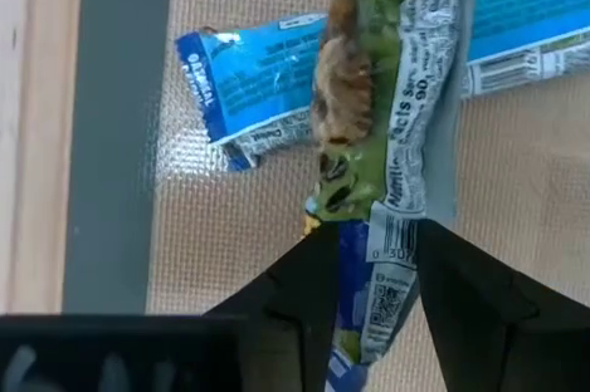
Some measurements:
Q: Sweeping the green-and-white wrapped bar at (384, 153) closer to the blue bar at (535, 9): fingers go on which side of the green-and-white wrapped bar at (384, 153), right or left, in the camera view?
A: Left.
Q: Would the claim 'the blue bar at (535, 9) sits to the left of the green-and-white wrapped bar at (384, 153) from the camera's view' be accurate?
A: No.
